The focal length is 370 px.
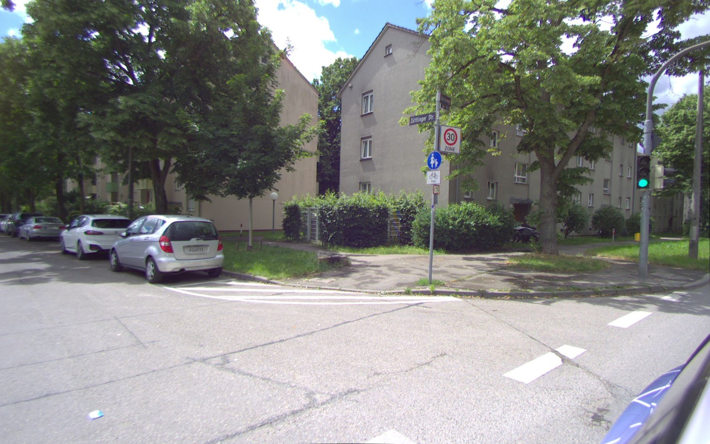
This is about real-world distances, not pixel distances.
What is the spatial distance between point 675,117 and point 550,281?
38.8 meters

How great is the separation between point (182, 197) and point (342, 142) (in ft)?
43.8

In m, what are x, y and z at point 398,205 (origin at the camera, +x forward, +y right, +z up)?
(18.62, 2.45, 0.60)

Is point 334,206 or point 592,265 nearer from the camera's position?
point 592,265

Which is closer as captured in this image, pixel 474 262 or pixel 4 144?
pixel 474 262

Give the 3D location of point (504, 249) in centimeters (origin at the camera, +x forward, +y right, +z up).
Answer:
(1613, 677, -133)

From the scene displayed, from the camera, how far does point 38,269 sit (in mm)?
10269

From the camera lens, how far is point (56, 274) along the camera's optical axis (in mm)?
9403

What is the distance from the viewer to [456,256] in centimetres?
1300

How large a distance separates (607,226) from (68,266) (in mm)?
30549

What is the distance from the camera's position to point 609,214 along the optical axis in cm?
2539

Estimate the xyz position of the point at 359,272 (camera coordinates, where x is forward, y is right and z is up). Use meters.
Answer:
(9.83, 0.25, -1.42)

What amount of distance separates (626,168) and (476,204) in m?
24.9

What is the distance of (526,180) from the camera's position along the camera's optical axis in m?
22.8

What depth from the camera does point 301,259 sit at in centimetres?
1102

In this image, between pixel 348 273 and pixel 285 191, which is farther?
pixel 285 191

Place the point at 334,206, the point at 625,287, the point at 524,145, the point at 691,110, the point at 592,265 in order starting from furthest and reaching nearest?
the point at 691,110 → the point at 334,206 → the point at 524,145 → the point at 592,265 → the point at 625,287

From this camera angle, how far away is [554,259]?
452 inches

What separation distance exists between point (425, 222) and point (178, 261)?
996 cm

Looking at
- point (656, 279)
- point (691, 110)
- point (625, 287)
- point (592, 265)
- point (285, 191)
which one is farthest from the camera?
point (691, 110)

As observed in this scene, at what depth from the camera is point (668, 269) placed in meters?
10.9

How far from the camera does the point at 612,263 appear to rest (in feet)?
36.6

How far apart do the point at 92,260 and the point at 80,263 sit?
2.72ft
